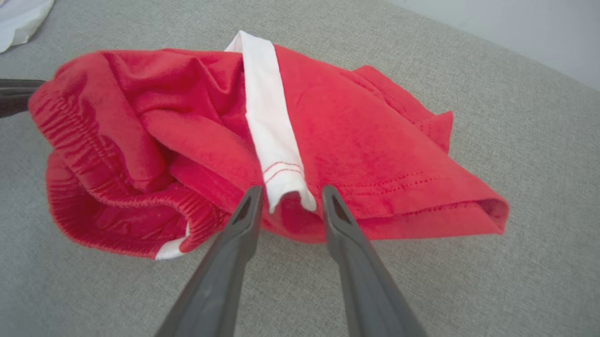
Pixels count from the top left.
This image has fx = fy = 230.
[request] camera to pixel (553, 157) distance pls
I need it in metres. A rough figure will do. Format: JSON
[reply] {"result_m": 0.17}
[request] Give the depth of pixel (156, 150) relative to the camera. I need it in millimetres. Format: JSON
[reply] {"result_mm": 117}
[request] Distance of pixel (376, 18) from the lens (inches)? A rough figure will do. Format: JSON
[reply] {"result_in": 9}
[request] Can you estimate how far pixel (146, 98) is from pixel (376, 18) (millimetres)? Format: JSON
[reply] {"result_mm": 228}
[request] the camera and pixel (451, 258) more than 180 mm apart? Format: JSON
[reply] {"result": false}
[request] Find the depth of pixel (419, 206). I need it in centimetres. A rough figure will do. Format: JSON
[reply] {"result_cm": 11}
